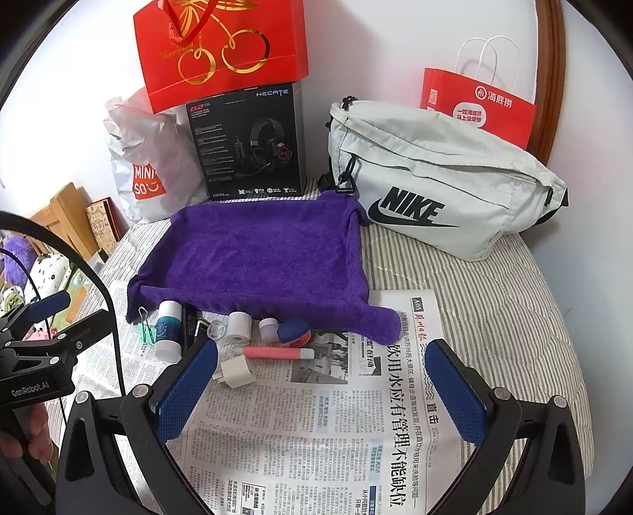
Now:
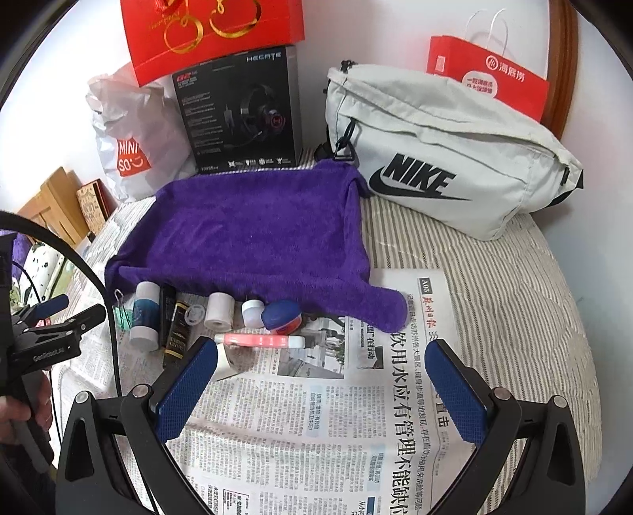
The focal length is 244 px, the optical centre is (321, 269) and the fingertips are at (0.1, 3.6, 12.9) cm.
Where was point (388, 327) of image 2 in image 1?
[385, 341]
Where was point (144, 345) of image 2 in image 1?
[167, 357]
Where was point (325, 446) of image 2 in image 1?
[332, 440]
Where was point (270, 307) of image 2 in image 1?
[283, 325]
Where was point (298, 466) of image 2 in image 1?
[309, 459]
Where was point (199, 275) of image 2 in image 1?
[217, 295]
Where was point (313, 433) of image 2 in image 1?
[322, 430]
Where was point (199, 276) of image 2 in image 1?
[218, 296]
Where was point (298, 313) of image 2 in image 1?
[308, 330]
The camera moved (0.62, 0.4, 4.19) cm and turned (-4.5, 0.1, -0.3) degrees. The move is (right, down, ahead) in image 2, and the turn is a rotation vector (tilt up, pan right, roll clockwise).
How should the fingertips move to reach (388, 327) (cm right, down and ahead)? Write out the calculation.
In image 1: (385, 341)
Lens distortion: small
Without the rotation = (385, 341) rotated by (4.5, -0.1, 0.3) degrees = (383, 321)
Parallax in y = 321 − 327 = -6 px, too small to triangulate
Estimated depth ≈ 21.9 cm
Right of the camera ≈ 6.3 cm
Down from the camera ≈ 5.5 cm
Offset = (right, down, depth) − fingertips = (6.3, 5.5, 21.9) − (0.1, 3.6, 12.9) = (6.2, 1.9, 9.0) cm
Would the fingertips close on that exact spot? no
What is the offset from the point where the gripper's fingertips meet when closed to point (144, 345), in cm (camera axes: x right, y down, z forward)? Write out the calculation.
In image 1: (167, 357)
Lens distortion: too large to triangulate
Estimated depth ≈ 20.3 cm
Right of the camera ≈ -19.2 cm
Down from the camera ≈ 8.2 cm
Offset = (right, down, depth) − fingertips = (-19.2, 8.2, 20.3) − (0.1, 3.6, 12.9) = (-19.3, 4.6, 7.4) cm
Would the fingertips close on that exact spot? no
